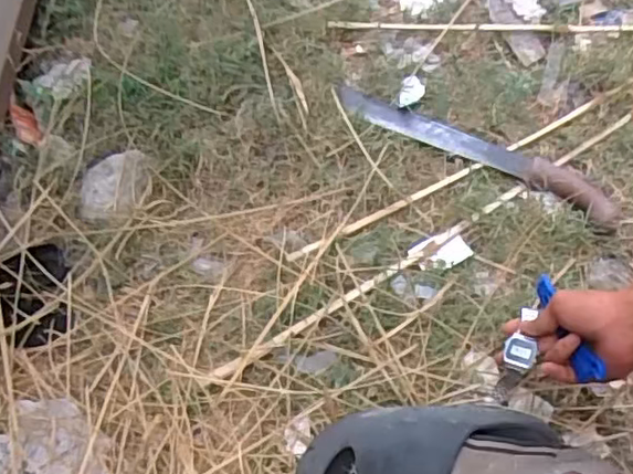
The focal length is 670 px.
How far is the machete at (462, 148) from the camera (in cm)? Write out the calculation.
Opposite edges: (338, 88), (617, 211)
Physical span ≈ 39.3 cm
Span in the image = sqrt((617 - 338)^2 + (211 - 88)^2) = 305 px
Depth = focal length * physical span / span in the image = 670 * 39.3 / 305 = 86.3 cm
